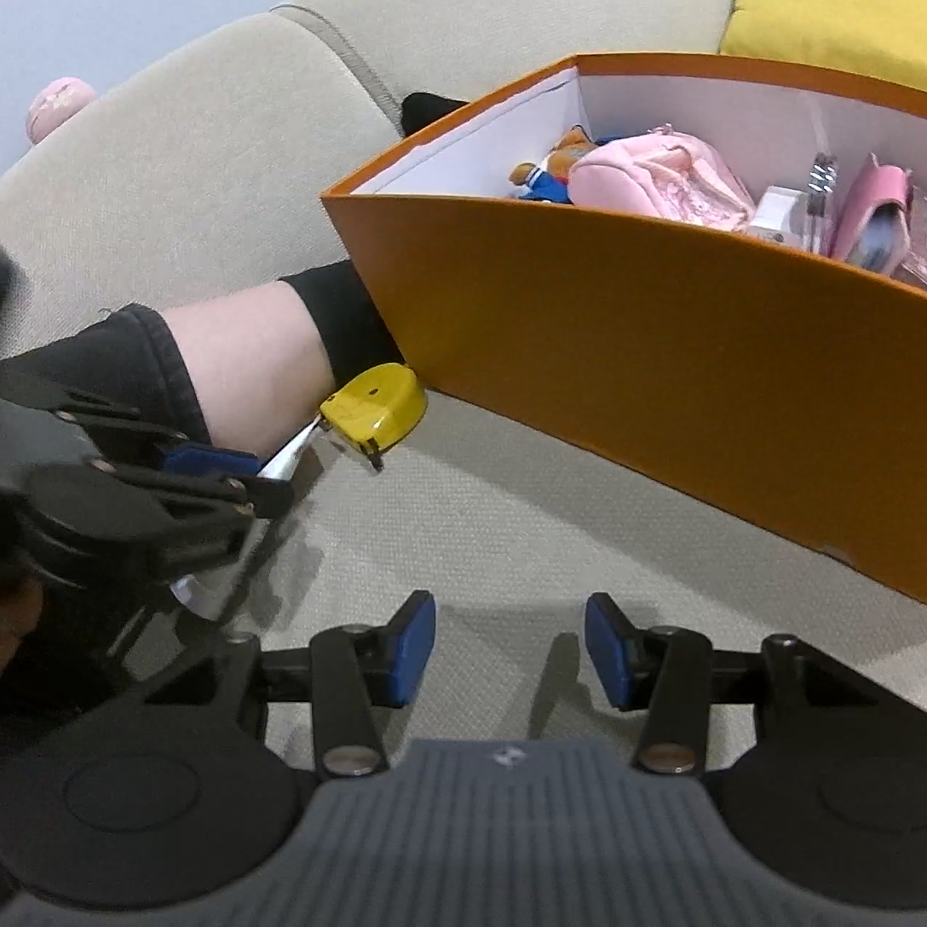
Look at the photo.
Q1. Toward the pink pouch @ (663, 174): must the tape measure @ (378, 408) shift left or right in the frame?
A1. right

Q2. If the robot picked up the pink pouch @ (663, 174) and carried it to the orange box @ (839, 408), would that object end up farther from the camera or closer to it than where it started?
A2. closer

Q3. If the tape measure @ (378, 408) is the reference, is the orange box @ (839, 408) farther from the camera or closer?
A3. closer

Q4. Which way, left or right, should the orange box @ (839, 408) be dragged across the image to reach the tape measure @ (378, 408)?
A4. left

